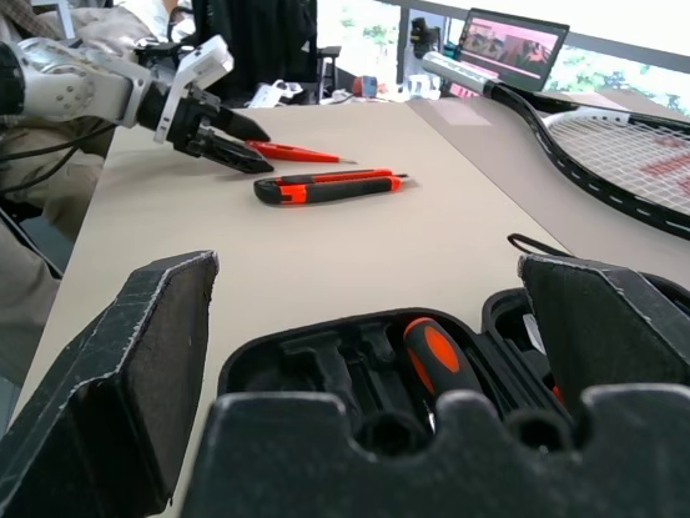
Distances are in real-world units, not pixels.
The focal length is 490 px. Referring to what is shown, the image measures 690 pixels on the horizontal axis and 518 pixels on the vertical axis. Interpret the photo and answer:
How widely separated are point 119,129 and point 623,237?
1.792ft

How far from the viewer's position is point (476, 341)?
271mm

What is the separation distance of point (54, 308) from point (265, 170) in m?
0.242

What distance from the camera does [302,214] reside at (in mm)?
437

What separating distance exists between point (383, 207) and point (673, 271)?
0.765 ft

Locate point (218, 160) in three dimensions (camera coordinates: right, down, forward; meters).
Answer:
(-0.123, -0.097, 0.482)

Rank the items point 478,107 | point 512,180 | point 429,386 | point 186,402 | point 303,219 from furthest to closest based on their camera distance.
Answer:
point 478,107
point 512,180
point 303,219
point 429,386
point 186,402

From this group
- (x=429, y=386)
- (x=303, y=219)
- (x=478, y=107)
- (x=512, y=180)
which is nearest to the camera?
(x=429, y=386)

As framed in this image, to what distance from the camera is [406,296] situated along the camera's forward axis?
0.346m

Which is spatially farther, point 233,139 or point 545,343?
point 233,139

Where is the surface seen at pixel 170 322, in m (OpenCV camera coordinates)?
(-0.026, 0.009, 0.073)

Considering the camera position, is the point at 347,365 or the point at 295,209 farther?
the point at 295,209

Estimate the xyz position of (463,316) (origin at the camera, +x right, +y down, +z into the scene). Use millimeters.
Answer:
(79, 38, 331)

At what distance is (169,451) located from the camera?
70 millimetres

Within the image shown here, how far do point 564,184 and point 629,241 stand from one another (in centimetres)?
10.7

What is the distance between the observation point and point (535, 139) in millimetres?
603

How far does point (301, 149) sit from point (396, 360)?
0.316m

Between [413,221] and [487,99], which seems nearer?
[413,221]

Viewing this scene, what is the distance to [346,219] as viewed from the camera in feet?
1.421

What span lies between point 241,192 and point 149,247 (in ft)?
0.362

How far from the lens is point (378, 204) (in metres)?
0.457

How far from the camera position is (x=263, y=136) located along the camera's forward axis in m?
0.550

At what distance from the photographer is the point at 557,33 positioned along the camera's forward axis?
841 millimetres
